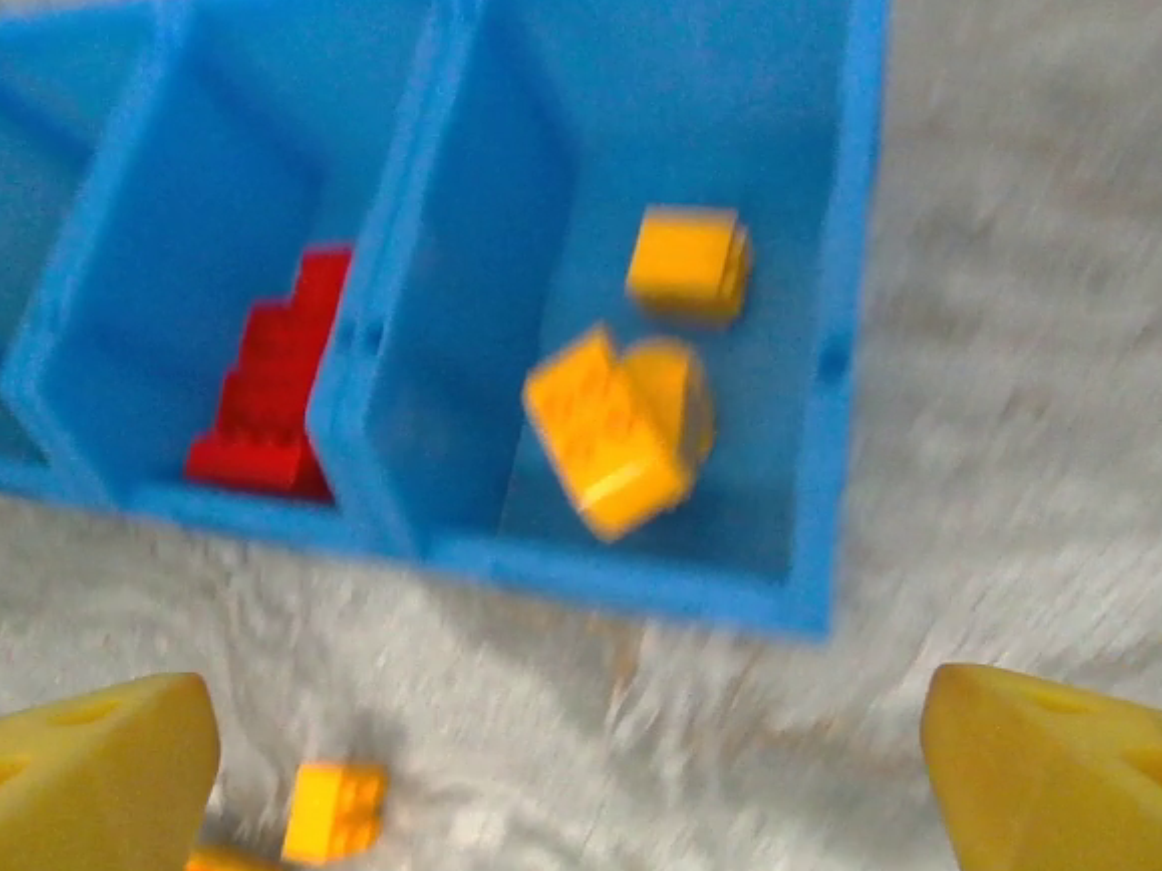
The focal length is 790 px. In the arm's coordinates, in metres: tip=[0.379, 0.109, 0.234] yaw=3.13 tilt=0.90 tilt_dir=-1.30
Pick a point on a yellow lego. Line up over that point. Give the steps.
Yellow lego: pixel (691, 261)
Where the gripper would land: (772, 735)
Offset right in the image: about -0.006 m
Offset up in the image: about 0.175 m
Image right, in the arm's axes = (cos(yaw), sin(yaw)) = (cos(3.13), sin(3.13)) = (-1.000, 0.012)
Image up, in the arm's axes = (-sin(yaw), cos(yaw)) = (-0.012, -1.000)
Move = offset right * image right + offset up * image up = -0.006 * (-1.000, 0.012) + 0.175 * (-0.012, -1.000) = (0.004, -0.175) m
New position = tip + move = (0.379, 0.109) + (0.004, -0.175) = (0.383, -0.066) m
Length of the move = sqrt(0.004^2 + (-0.175)^2) = 0.175 m
Lined up to begin with (within 0.02 m)? 0.175 >= 0.02, so no
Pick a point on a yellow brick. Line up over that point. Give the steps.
Yellow brick: pixel (607, 446)
Where the gripper would land: (772, 735)
Offset right in the image: about -0.031 m
Offset up in the image: about 0.084 m
Image right, in the arm's axes = (cos(yaw), sin(yaw)) = (cos(3.13), sin(3.13)) = (-1.000, 0.012)
Image up, in the arm's axes = (-sin(yaw), cos(yaw)) = (-0.012, -1.000)
Move = offset right * image right + offset up * image up = -0.031 * (-1.000, 0.012) + 0.084 * (-0.012, -1.000) = (0.030, -0.084) m
New position = tip + move = (0.379, 0.109) + (0.030, -0.084) = (0.409, 0.025) m
Length of the move = sqrt(0.030^2 + (-0.084)^2) = 0.089 m
Lined up to begin with (within 0.02 m)? 0.089 >= 0.02, so no
